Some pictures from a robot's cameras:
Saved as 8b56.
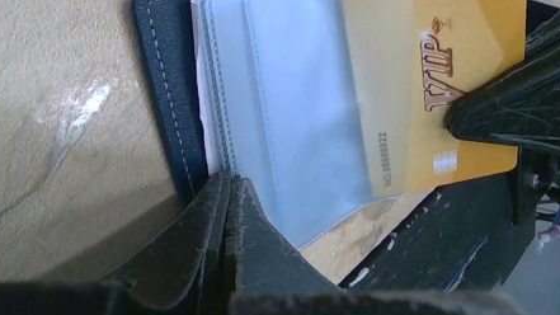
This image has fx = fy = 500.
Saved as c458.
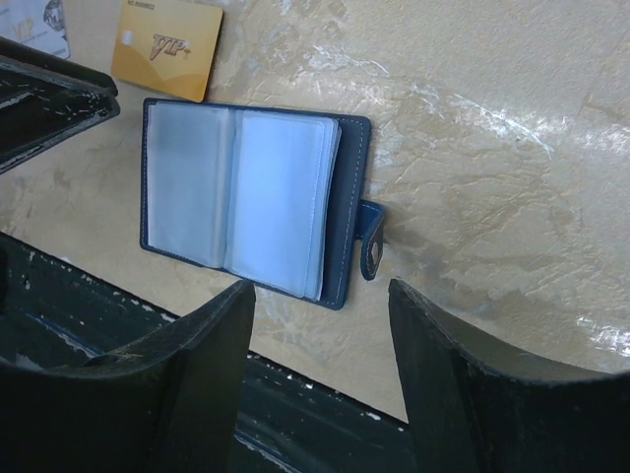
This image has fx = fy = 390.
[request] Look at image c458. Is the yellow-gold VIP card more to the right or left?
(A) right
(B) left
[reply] (B) left
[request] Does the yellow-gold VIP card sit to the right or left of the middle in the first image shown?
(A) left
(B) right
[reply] (B) right
